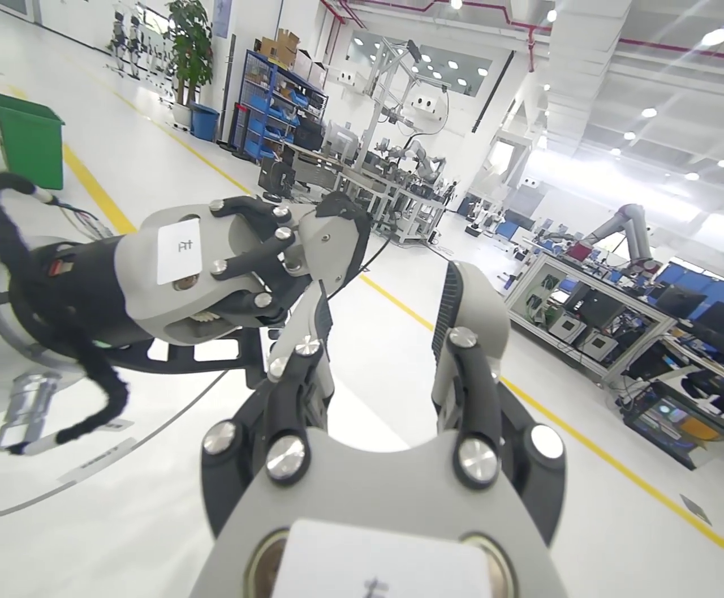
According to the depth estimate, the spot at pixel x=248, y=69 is 4.49 m from the camera.
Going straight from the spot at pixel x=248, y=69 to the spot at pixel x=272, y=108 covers 0.68 m.
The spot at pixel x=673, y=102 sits 4.48 m from the camera.
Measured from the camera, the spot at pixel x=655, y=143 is 5.39 m away.
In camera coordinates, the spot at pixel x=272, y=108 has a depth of 4.69 m.
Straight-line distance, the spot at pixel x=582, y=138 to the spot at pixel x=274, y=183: 6.99 m.
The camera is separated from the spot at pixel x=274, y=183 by 3.58 m.
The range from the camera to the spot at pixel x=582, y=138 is 5.98 m.
